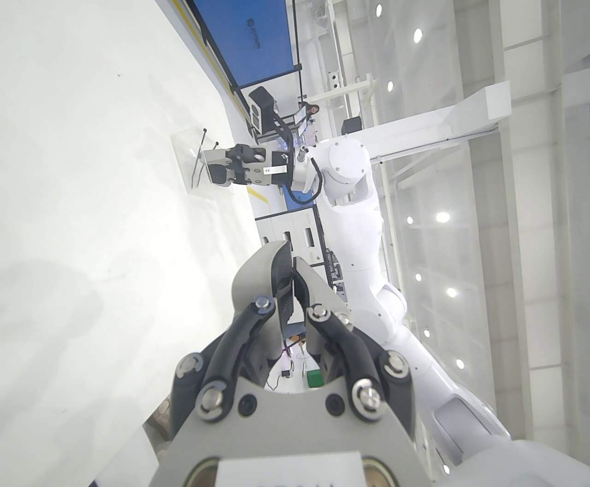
Any idea how far point (460, 82) is from point (92, 452)? Report lengths in meters. A rough figure will do. Answer in JSON.
Answer:
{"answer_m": 4.4}
what is distance of point (246, 50) to the camera
Report lengths in meters. A rough figure will do. Answer in JSON.
Answer:
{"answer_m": 2.1}
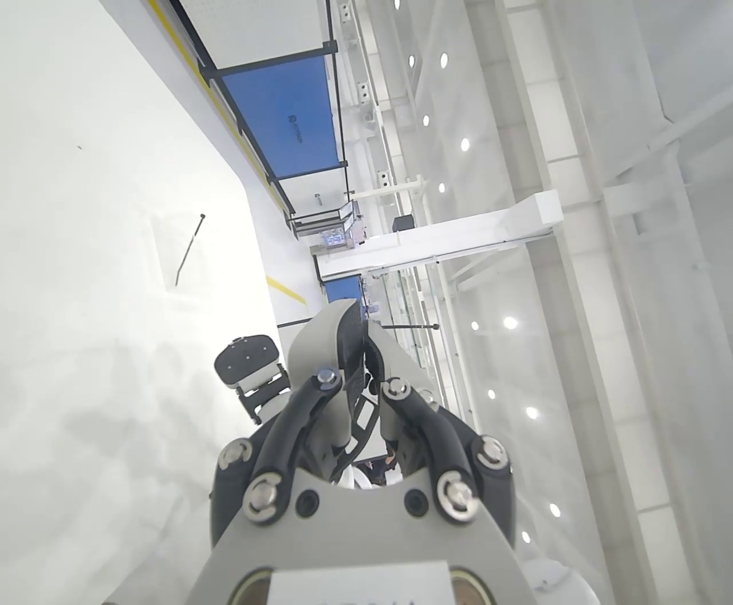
Any idea how far point (123, 378) is from point (187, 37)? Report lengths in meters. A rough figure will do. Answer in JSON.
Answer:
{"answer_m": 2.4}
what is distance of point (225, 282) to the camera
Report lengths in meters. A rough figure will do. Answer in JSON.
Answer:
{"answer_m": 0.4}
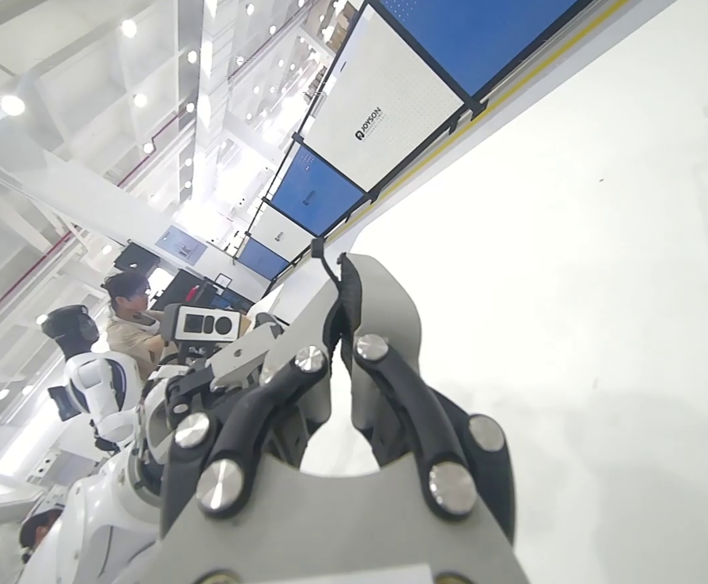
Any idea how far point (309, 21) is from point (685, 547)? Report lengths in meters. A rough figure will do. Answer in JSON.
Answer:
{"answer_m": 7.8}
what is distance of point (309, 21) to the camera
Report lengths in meters. A rough figure will do. Answer in JSON.
Answer:
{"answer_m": 5.6}
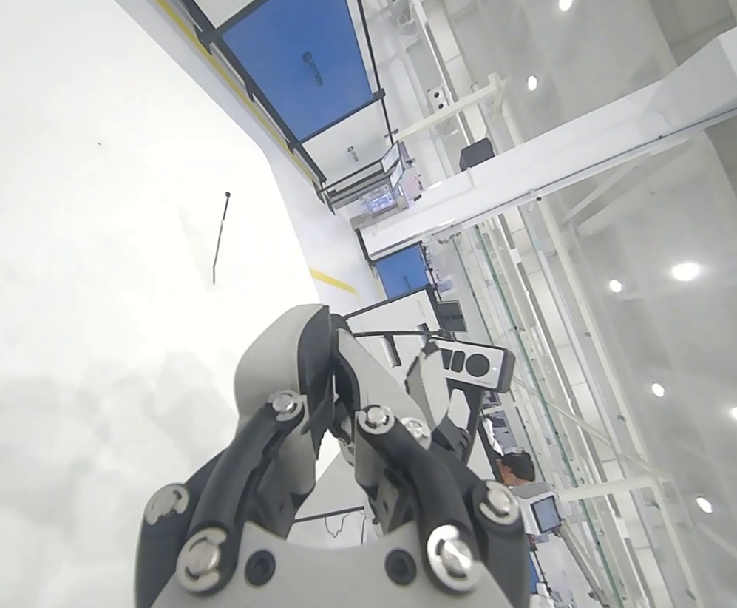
Any idea how far point (633, 341) is from point (657, 213)? Report lengths in meters. A rough figure will do. Answer in JSON.
Answer:
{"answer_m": 1.5}
what is distance of point (42, 245) to the camera
Report lengths in meters. A rough figure will do. Answer in JSON.
Answer:
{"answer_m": 0.2}
